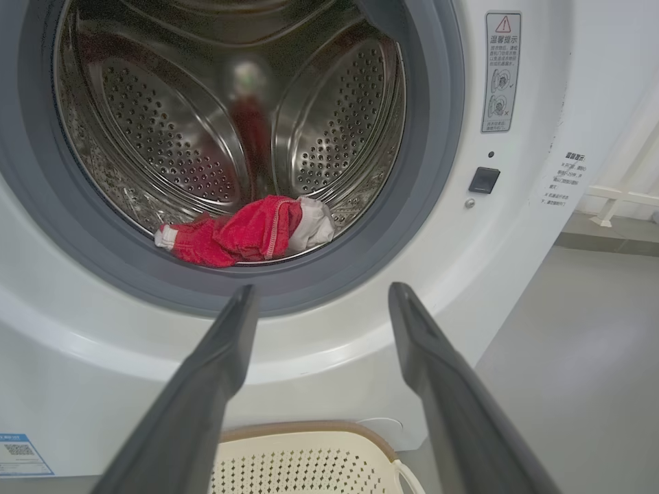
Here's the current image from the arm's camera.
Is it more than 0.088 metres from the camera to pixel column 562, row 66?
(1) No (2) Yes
(2) Yes
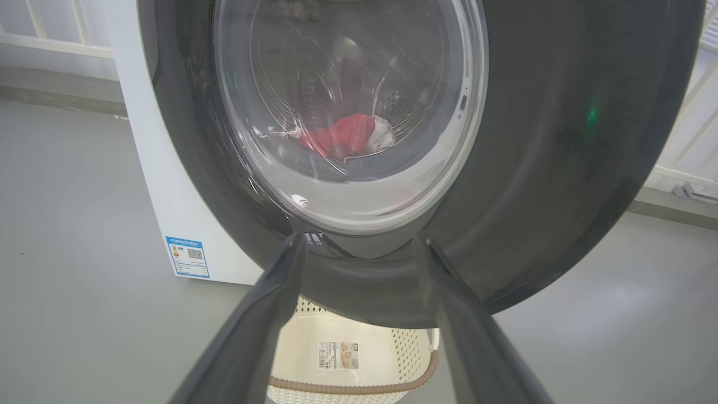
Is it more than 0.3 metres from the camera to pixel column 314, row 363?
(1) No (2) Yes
(2) Yes
